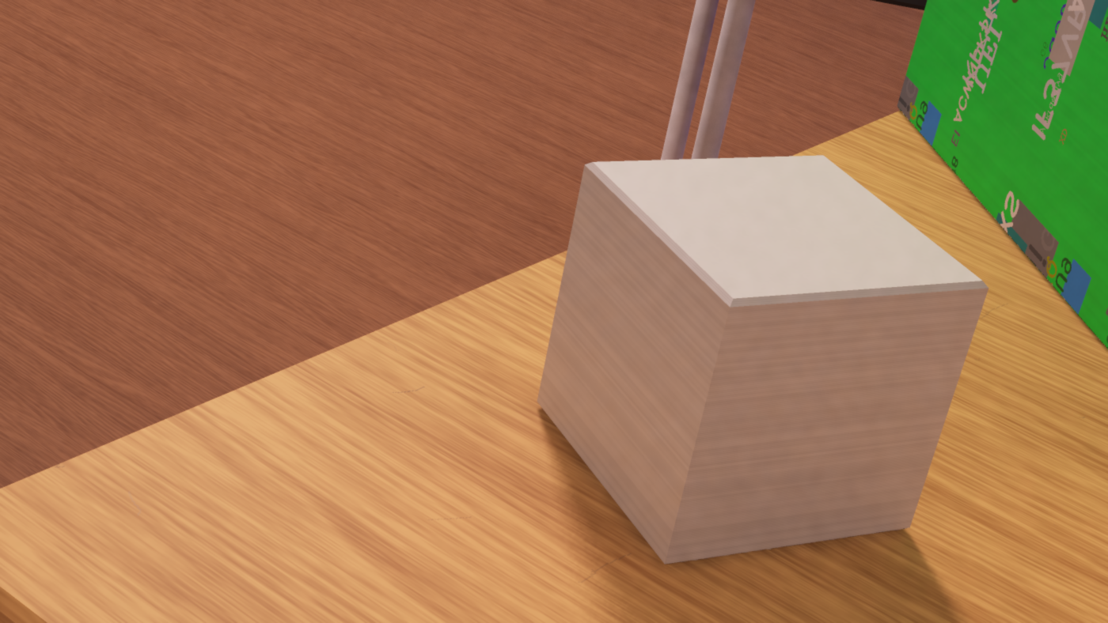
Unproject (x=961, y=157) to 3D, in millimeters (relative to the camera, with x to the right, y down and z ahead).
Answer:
(110, -42, 480)

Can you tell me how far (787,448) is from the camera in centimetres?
29.7

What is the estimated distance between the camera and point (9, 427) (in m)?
1.640

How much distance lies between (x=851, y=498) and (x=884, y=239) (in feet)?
0.150

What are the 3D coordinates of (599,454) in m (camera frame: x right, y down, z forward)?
(0.008, 0.026, 0.317)

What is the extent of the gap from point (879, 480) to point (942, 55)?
21.6 centimetres

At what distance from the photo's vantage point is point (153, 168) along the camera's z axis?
2.173 m

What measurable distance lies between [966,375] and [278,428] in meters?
0.152

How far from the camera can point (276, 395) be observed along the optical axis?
325 millimetres

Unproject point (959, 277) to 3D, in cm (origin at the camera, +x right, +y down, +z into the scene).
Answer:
(6.8, -0.6, 29.8)

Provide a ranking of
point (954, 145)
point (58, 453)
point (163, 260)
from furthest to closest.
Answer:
point (163, 260)
point (58, 453)
point (954, 145)

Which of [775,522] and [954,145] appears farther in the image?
[954,145]

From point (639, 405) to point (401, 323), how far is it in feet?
0.236

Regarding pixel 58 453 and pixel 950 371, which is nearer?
pixel 950 371

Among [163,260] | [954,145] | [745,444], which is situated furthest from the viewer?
[163,260]

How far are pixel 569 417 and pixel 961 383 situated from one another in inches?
3.87

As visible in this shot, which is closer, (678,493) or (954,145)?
(678,493)

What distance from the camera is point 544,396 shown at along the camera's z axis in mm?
335

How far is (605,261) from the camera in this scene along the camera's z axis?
31.0cm

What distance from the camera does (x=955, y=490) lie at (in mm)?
338

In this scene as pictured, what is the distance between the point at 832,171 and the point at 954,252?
11.8 cm

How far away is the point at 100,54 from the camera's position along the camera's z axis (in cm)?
246.2

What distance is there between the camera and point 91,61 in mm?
2434
